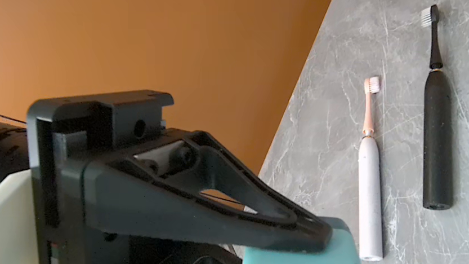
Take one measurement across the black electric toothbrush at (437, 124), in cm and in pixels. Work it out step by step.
Physical span ≈ 21.9 cm
Edges: (436, 5), (438, 209)
Apparent span = √((438 - 436)² + (209 - 5)²) = 204 px
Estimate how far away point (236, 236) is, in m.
0.13
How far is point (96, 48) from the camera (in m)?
0.59
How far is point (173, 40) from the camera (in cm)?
62.3
